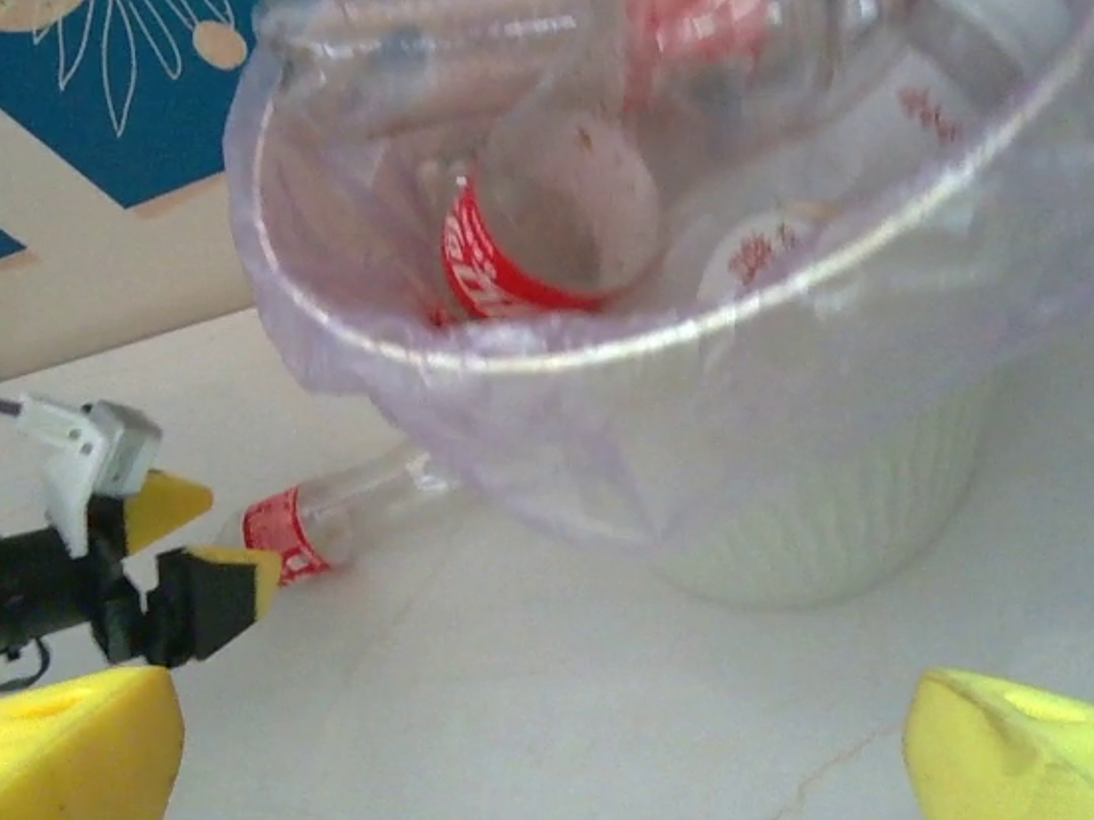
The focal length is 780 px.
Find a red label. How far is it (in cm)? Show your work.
Position in the image: (273, 523)
Edges: (264, 502), (298, 578)
Size in pixels = sqrt((298 - 264)^2 + (578 - 502)^2) = 83 px
Real size ≈ 5.6 cm
Distance = focal length * real size / size in pixels = 780 * 5.6 / 83 = 52.6 cm
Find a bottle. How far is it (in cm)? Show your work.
Position in the image: (326, 519)
Edges: (323, 476), (356, 552)
Size in pixels = sqrt((356 - 323)^2 + (552 - 476)^2) = 83 px
Real size ≈ 5.6 cm
Distance = focal length * real size / size in pixels = 780 * 5.6 / 83 = 52.6 cm
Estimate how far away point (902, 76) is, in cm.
22.7
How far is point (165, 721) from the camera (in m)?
0.093
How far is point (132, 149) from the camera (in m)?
0.600
